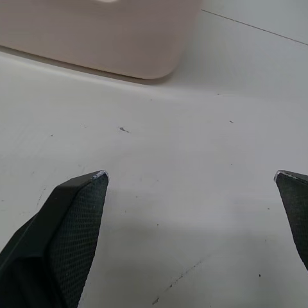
<question>Is the spot at column 154, row 288 or the spot at column 75, row 117 the nearer one?</question>
<answer>the spot at column 154, row 288</answer>
<question>Depth of the spot at column 23, row 95 from the viewer? Measure in m. No need to be exact.</question>
<answer>0.15 metres</answer>
<question>Guess how far the spot at column 79, row 128 is from the lens. Measure in m. No need to be exact.</question>
<answer>0.15 metres</answer>
<question>Not the pixel distance, the real one: how far is the spot at column 164, row 165 from the spot at column 154, row 288? Measure in m. No need to be exact.</question>
<answer>0.06 metres</answer>
